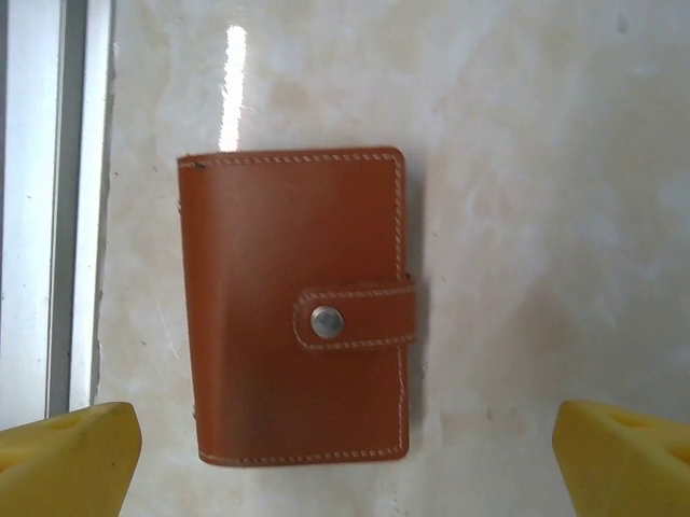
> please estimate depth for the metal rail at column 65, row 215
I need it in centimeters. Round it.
approximately 16 centimeters
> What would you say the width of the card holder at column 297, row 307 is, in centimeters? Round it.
approximately 7 centimeters
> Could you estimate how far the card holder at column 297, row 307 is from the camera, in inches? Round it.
approximately 5 inches
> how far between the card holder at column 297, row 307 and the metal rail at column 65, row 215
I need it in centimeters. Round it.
approximately 10 centimeters
